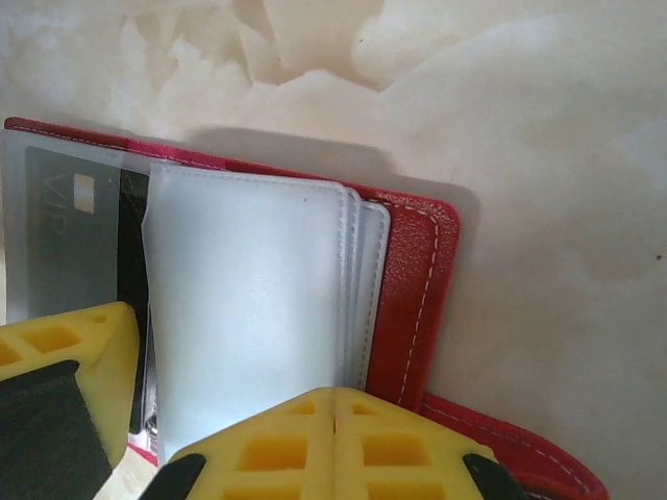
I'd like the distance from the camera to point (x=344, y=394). 0.085 metres
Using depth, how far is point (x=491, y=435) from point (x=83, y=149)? 0.131 metres
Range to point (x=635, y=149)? 0.066 metres
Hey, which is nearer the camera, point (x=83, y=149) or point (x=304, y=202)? point (x=304, y=202)
